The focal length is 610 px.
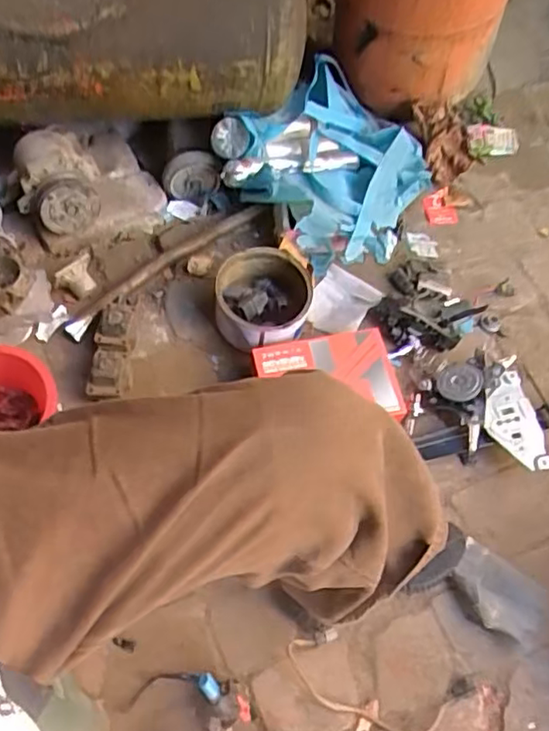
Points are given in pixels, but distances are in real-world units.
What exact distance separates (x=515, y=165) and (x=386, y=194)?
1.237ft

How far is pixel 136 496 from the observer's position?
0.407m

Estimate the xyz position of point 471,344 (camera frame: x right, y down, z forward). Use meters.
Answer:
(0.324, -0.034, 1.010)

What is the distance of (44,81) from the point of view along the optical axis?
841 mm

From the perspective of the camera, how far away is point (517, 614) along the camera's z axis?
0.833 meters

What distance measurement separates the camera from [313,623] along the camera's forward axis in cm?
81.4

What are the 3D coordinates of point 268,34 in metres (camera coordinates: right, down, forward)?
(-0.011, -0.566, 1.053)

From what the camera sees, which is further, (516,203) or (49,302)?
(516,203)

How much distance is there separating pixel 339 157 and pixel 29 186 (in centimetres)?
58.1

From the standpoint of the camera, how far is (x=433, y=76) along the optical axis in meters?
1.228

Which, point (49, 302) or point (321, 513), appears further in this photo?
point (49, 302)

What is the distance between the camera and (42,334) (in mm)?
983

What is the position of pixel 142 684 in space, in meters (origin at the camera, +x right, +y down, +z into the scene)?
(-0.169, 0.411, 0.785)

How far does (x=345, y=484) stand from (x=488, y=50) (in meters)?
1.155

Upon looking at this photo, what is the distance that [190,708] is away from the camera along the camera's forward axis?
769 millimetres

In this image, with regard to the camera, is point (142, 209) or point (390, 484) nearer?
point (390, 484)

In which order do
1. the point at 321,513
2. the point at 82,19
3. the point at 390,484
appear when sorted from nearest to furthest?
the point at 321,513 < the point at 390,484 < the point at 82,19

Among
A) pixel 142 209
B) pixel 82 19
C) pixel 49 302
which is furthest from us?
pixel 142 209

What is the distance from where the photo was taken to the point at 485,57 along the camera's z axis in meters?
1.259

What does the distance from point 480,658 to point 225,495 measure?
60.5 cm

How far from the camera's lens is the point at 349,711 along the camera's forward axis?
0.786 metres

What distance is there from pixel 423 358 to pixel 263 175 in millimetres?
414

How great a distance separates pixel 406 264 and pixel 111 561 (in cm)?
85.6
